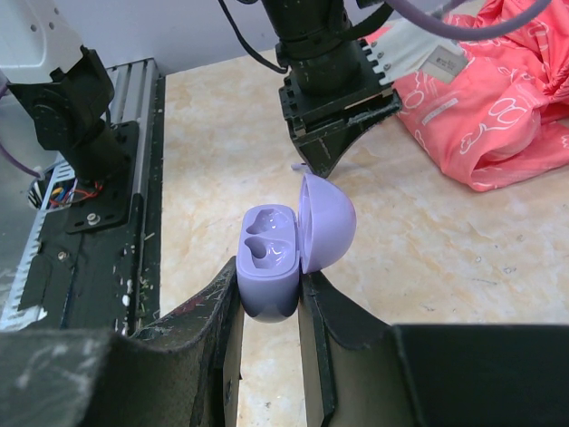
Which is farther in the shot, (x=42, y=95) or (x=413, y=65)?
(x=42, y=95)

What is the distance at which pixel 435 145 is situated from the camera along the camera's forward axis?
1.238 ft

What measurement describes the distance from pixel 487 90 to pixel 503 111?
1.39 inches

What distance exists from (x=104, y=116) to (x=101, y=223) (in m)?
0.28

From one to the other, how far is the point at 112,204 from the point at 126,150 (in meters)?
0.10

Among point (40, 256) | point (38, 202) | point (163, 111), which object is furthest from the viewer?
point (163, 111)

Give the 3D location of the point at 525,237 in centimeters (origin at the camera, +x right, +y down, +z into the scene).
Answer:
(22.0, 2.2, 32.1)

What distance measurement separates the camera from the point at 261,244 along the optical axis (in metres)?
0.12

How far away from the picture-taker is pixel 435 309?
291 millimetres

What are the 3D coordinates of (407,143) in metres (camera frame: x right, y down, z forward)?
(0.146, -0.083, 0.422)

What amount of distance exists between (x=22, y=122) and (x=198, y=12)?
1.156 feet

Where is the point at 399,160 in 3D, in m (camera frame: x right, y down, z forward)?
(0.131, -0.060, 0.405)

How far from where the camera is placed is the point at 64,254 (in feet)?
1.24

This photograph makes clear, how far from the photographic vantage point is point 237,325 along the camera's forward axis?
11.6cm

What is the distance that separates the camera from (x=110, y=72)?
65.8cm

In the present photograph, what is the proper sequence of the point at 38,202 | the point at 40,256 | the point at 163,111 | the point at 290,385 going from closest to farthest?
the point at 290,385
the point at 40,256
the point at 38,202
the point at 163,111

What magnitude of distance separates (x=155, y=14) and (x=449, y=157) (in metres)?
0.55

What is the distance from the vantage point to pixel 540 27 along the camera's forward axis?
1.242 feet

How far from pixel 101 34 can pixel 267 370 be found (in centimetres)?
64.2

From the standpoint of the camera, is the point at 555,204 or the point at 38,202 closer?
the point at 555,204

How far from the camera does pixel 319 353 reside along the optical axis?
74mm

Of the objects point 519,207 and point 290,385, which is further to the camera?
point 519,207

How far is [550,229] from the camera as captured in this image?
0.32 m
